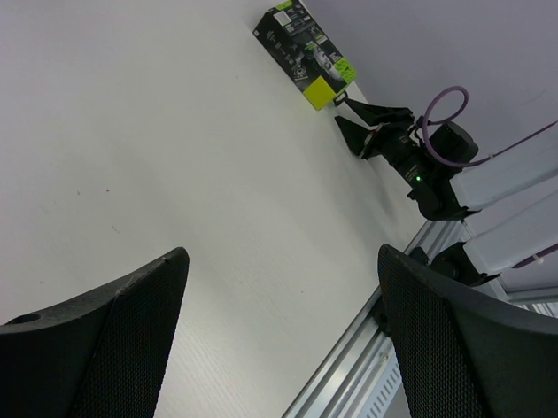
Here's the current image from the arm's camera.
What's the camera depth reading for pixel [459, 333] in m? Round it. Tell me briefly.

Approximately 0.08 meters.

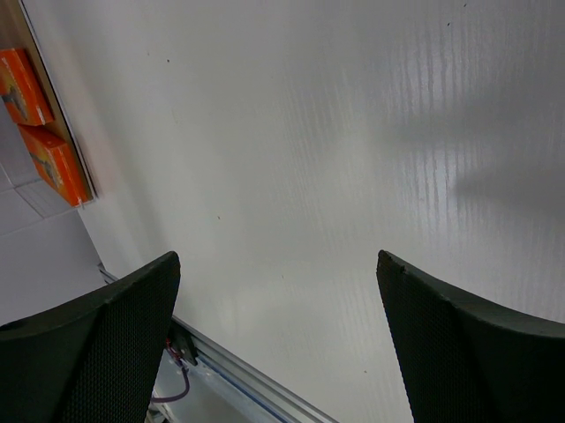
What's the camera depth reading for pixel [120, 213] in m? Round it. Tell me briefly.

Approximately 0.52 meters.

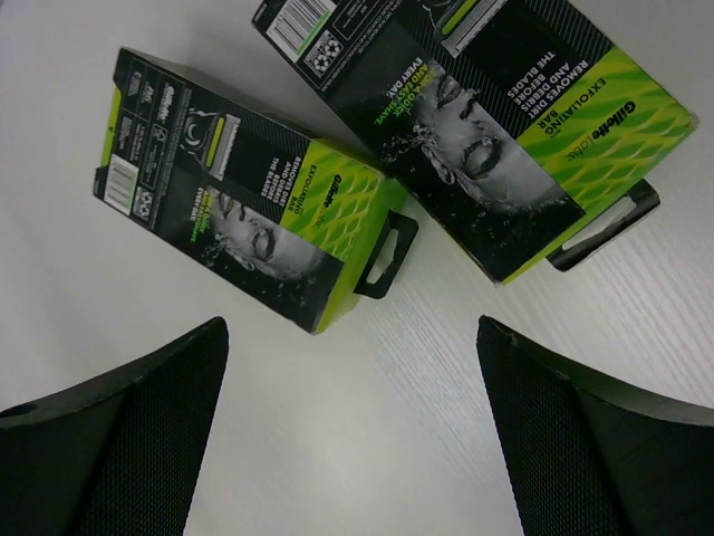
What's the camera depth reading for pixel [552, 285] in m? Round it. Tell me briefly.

Approximately 0.24 meters.

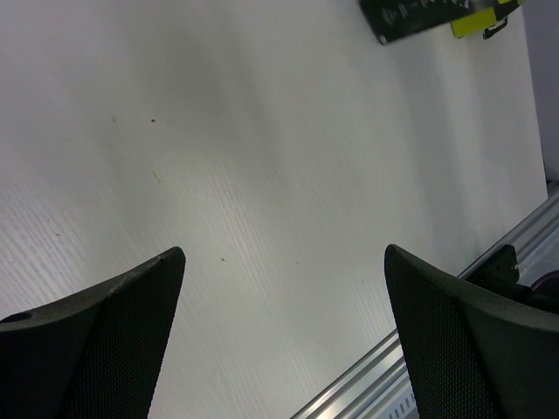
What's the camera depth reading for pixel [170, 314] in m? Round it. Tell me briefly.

Approximately 0.13 meters.

